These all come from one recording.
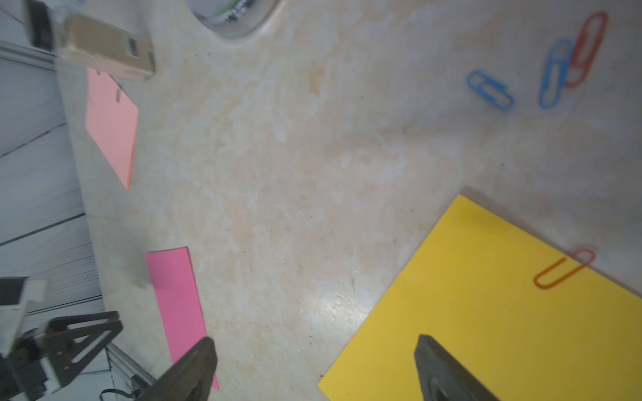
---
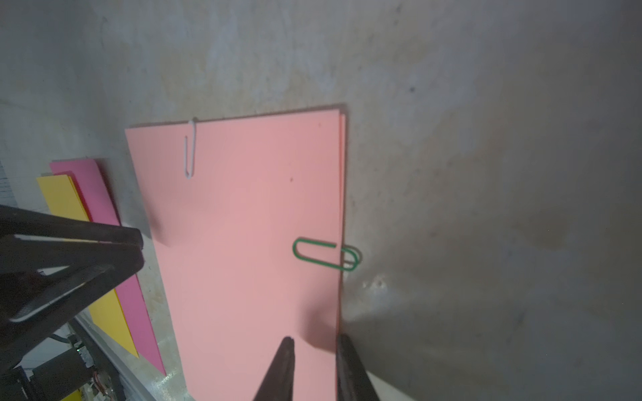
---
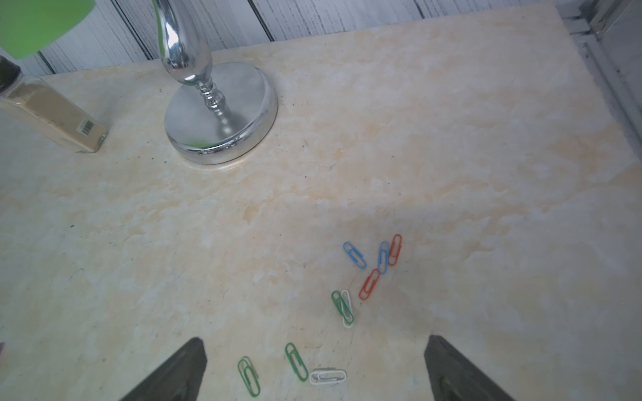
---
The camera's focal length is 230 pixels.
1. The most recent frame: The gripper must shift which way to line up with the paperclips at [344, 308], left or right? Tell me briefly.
Right, that's it.
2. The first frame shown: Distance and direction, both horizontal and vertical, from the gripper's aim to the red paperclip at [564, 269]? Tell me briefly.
12.8 cm to the right and 1.2 cm up.
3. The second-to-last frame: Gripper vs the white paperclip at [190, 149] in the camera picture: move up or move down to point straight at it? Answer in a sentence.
I'd say up.
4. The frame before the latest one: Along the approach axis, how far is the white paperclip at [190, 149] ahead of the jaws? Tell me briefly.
Roughly 4.4 cm ahead of the tips.
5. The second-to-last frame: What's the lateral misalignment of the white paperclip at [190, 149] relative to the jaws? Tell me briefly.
Best guess: 6.1 cm to the left.
